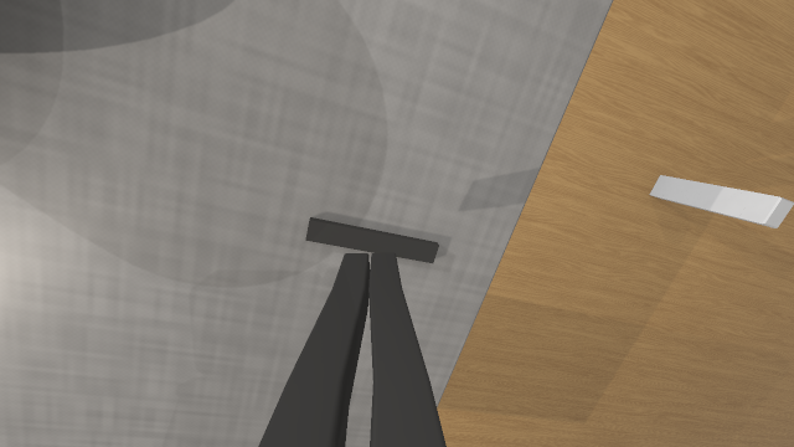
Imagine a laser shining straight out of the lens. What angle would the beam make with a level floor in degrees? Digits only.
69
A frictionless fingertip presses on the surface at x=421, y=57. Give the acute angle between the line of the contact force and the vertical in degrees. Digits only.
0
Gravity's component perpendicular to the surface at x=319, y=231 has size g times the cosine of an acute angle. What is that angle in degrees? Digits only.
0
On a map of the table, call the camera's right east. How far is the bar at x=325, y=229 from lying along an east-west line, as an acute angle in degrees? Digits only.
15
